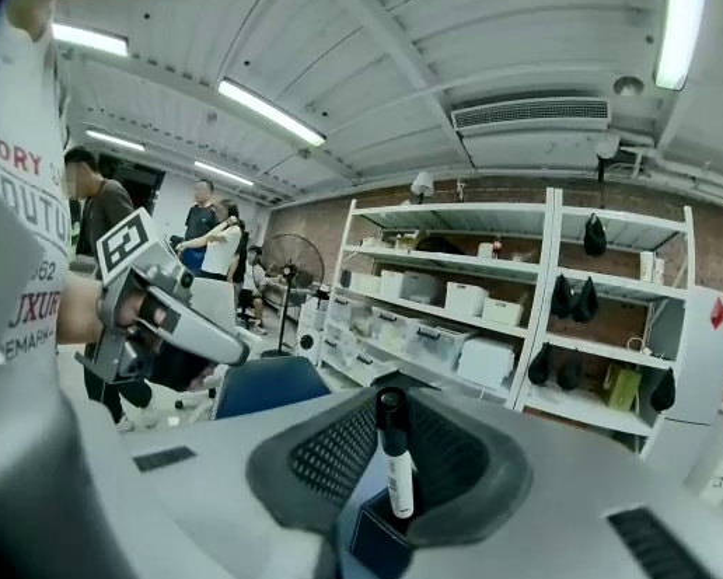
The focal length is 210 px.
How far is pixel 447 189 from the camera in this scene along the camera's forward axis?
213.1cm

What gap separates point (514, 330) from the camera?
3.553 feet

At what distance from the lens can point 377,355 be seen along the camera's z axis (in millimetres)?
1877

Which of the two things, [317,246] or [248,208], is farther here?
[248,208]

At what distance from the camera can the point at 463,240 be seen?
6.357 feet

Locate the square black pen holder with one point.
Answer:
[372,546]

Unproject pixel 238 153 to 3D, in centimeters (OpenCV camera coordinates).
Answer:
(-224.0, -233.3, 315.9)

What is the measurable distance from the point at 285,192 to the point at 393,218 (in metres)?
3.280

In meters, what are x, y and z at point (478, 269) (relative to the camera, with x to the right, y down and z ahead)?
(0.985, -0.162, 1.610)

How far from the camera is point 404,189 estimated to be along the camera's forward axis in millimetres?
2564

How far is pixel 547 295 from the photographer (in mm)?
965

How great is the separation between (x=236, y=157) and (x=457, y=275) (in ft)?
13.927

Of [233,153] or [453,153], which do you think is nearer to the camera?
[453,153]

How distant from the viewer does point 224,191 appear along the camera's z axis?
4.619m

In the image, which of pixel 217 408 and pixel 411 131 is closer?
pixel 217 408

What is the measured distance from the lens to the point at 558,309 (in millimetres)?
894

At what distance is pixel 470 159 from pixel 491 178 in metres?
0.311

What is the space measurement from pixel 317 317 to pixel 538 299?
7.791 ft
